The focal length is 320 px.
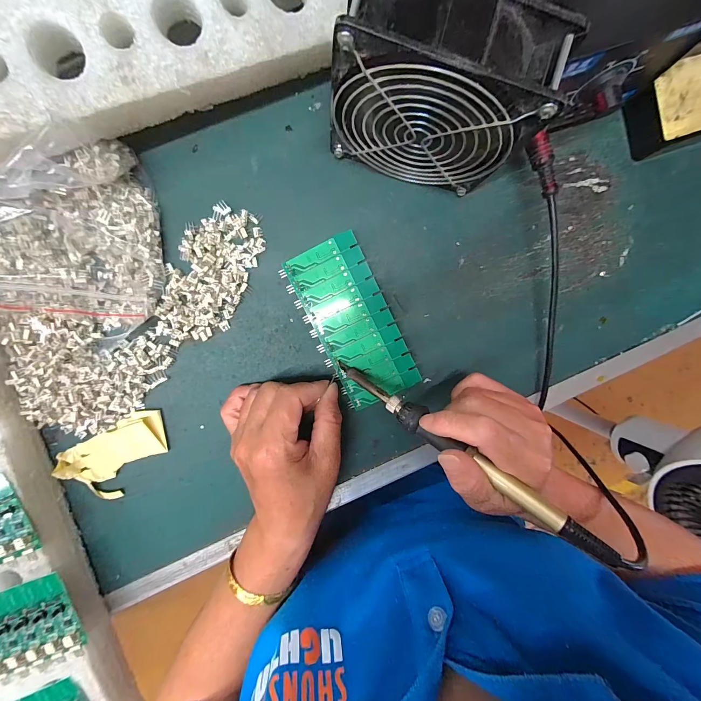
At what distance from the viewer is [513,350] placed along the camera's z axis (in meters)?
0.291

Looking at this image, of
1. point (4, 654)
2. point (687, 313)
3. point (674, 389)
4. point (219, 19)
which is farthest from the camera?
point (674, 389)

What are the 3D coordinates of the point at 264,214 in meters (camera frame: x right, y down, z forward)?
(-0.070, -0.111, 0.263)

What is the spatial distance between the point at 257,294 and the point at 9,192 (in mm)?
165

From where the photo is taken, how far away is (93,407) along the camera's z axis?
25.9 centimetres

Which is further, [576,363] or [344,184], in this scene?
[576,363]

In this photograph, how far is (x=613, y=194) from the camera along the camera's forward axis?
11.13 inches

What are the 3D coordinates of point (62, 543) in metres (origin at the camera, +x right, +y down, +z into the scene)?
(-0.230, 0.155, 0.258)

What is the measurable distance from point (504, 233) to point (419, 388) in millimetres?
155

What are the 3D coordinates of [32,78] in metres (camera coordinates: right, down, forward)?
(-0.179, -0.153, 0.181)

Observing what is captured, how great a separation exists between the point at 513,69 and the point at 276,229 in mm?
182

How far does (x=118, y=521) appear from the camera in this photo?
28.0 centimetres

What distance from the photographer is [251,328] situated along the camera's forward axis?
0.273 meters

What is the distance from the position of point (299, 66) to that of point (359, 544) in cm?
36.4

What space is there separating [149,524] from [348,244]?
0.973ft

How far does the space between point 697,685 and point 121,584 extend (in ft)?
1.314

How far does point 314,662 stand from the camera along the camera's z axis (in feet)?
0.651

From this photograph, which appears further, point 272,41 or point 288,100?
point 288,100

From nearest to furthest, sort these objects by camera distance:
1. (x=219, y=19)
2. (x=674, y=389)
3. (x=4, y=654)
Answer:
(x=219, y=19) → (x=4, y=654) → (x=674, y=389)

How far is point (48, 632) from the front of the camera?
0.246 m

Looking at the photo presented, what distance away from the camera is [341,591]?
0.237 m

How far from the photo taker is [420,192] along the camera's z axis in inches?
10.68
